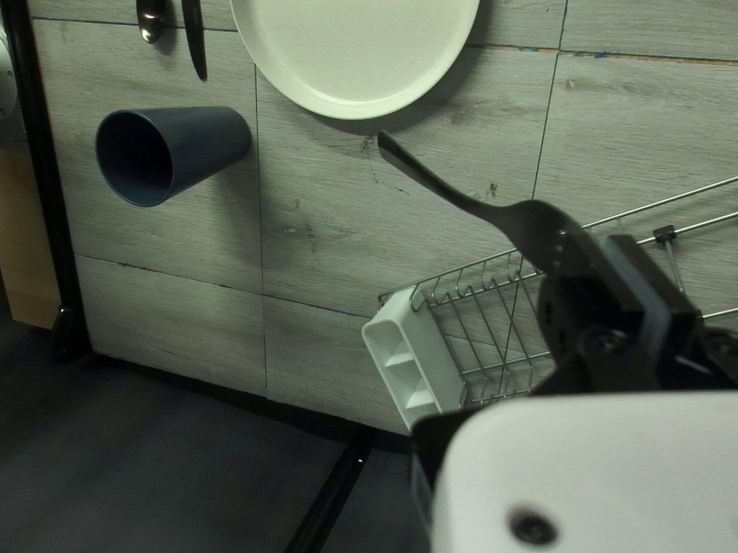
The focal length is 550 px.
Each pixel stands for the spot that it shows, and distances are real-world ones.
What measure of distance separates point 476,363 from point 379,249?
6.79 inches

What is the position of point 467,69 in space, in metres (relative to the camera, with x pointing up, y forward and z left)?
(0.195, 0.520, -0.093)

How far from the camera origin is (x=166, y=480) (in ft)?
2.331

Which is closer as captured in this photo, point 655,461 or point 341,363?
point 655,461

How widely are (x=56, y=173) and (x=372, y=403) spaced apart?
52.3cm

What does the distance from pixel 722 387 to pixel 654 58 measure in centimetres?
45.2

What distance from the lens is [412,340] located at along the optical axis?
55.5cm

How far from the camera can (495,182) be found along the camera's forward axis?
551 mm

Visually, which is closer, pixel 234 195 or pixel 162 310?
pixel 234 195

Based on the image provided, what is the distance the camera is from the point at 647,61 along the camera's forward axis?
46.7 centimetres

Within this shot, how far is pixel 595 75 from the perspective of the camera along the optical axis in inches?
19.08

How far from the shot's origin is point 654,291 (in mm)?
124

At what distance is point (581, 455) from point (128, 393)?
868 millimetres

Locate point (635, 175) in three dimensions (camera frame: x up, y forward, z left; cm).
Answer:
(9.3, 50.5, -24.5)

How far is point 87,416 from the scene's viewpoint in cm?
78.6

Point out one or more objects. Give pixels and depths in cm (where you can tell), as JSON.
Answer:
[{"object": "fork", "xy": [442, 188]}, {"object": "dark blue cup", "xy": [168, 154]}, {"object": "plate", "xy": [350, 54], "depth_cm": 55.1}]

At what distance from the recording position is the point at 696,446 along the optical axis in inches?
2.88

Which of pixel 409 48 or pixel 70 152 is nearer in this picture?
pixel 409 48
